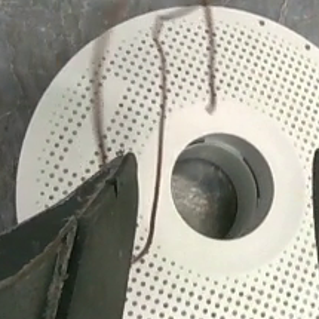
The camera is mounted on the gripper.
Input: What depth would a depth sensor at the camera report for point (x=2, y=92)?
A) 72.5 cm
B) 148.9 cm
C) 35.3 cm
Output: C
Input: Quick check: how far is point (x=245, y=123) from point (x=43, y=161)?
A) 6.4 cm
B) 10.3 cm
Output: B
Input: Point (x=3, y=155) or point (x=43, y=161), which one's closer?
A) point (x=3, y=155)
B) point (x=43, y=161)
Output: B
Input: Please report the distance between the lens and point (x=214, y=275).
A) 45.3 cm
B) 28.6 cm
Output: B
